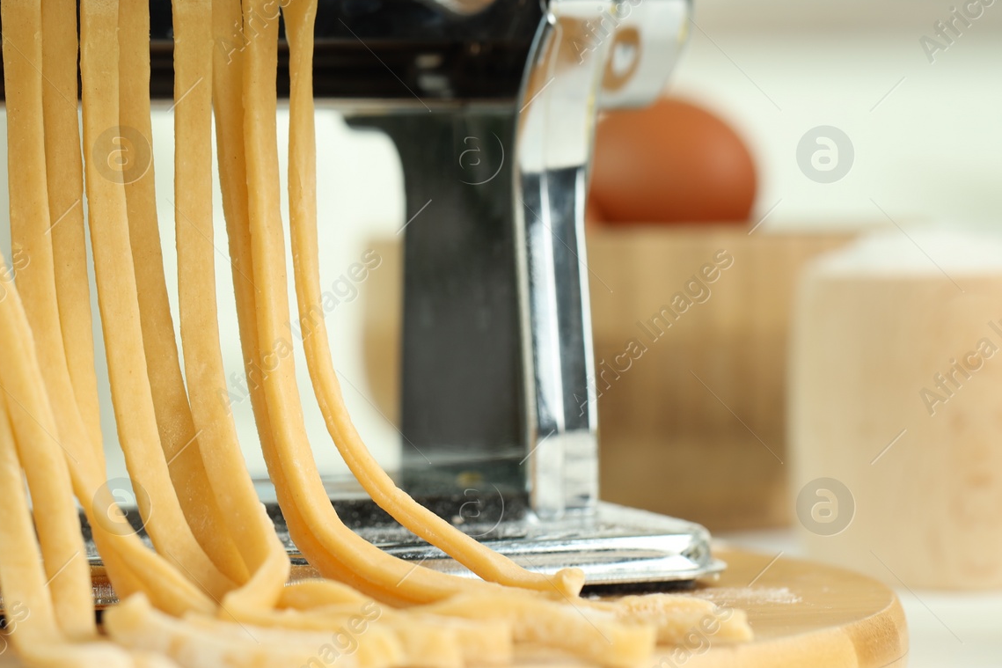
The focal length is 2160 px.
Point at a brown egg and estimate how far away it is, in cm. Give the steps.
Location: (670, 167)
Edge pixels: (593, 159), (756, 176)
Apparent span = sqrt((756 - 593)**2 + (176 - 159)**2) = 164 px
Actual span ~ 4.5 cm
Depth = focal length * actual span / apparent span = 2160 * 4.5 / 164 = 59.3 cm
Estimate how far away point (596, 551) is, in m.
0.401
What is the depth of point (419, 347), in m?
0.458
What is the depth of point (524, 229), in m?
0.433
